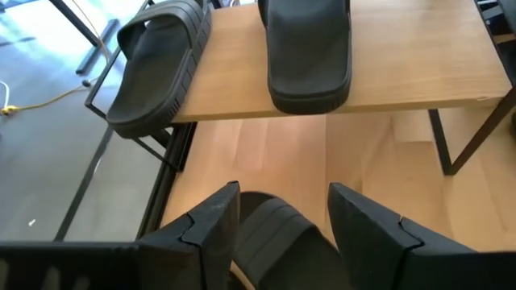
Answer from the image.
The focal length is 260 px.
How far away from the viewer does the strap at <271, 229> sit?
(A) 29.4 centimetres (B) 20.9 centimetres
(A) 29.4 centimetres
